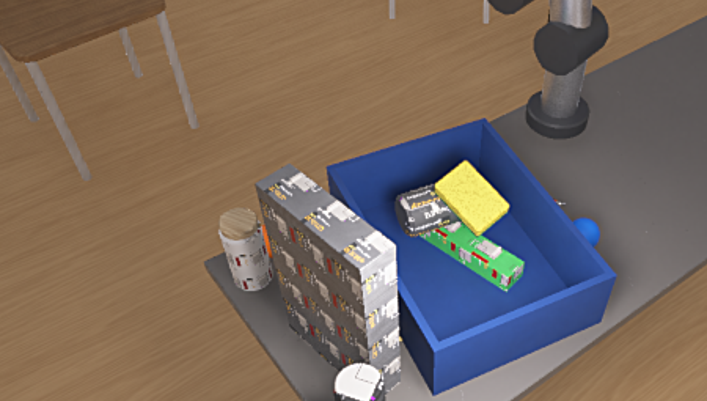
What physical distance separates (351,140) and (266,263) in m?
1.35

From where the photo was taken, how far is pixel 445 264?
1.18 m

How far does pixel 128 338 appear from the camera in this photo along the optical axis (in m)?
1.95

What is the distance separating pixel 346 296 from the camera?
0.87 meters

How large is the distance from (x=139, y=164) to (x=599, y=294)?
5.839ft

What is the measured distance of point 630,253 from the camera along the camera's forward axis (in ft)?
3.86

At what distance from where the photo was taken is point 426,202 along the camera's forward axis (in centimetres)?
114.3

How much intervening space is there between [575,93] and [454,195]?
0.41 m

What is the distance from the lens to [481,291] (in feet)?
3.73

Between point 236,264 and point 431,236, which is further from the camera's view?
point 431,236

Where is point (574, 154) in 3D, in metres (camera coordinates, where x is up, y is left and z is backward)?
(0.092, -0.432, -1.362)

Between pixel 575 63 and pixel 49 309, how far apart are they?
60.58 inches

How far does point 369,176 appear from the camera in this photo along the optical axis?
1235 mm

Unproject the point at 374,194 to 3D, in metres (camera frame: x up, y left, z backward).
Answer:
(0.011, -0.039, -1.268)

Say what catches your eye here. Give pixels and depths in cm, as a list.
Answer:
- box [478, 253]: 114.7 cm
- sponge [472, 198]: 111.2 cm

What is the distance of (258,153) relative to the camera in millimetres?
2440
